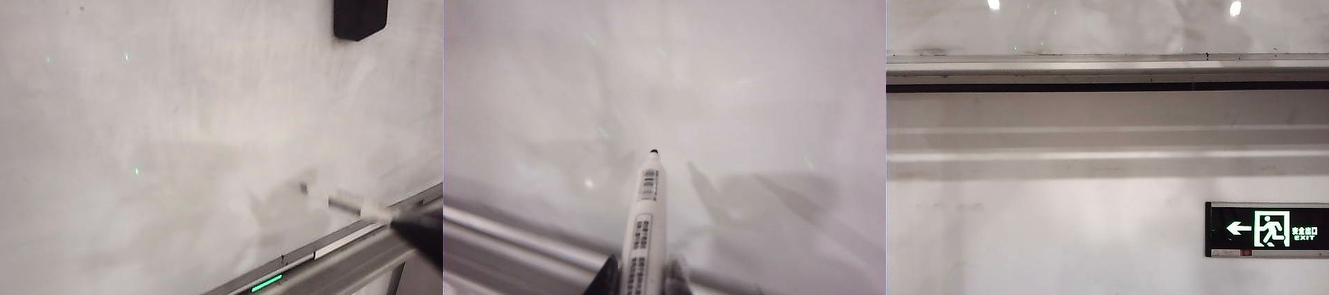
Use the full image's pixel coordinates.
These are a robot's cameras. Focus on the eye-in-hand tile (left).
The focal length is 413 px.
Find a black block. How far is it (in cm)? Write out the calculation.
Position in the image: (361, 5)
Edges: (332, 9), (388, 9)
Span in pixels = 388 − 332 = 56 px
Physical span ≈ 5.6 cm
Depth = focal length × physical span / span in pixels = 413 × 5.6 / 56 = 41.3 cm
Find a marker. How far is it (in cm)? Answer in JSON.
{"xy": [351, 204], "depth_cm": 35.0}
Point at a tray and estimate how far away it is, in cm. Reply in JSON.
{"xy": [342, 271], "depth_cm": 57.0}
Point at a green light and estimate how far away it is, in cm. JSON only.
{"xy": [267, 283], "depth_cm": 52.4}
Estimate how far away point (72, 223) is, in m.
0.32
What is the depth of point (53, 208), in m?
0.30
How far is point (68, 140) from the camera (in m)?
0.29
